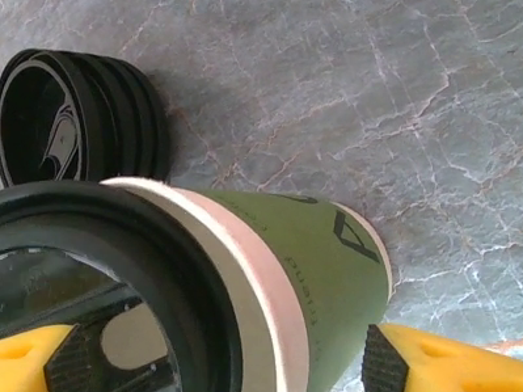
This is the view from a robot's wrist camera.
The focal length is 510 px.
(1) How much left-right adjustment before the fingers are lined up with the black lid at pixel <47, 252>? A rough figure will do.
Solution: Left 4 cm.
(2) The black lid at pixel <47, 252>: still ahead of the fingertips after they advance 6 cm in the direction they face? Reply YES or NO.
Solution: NO.
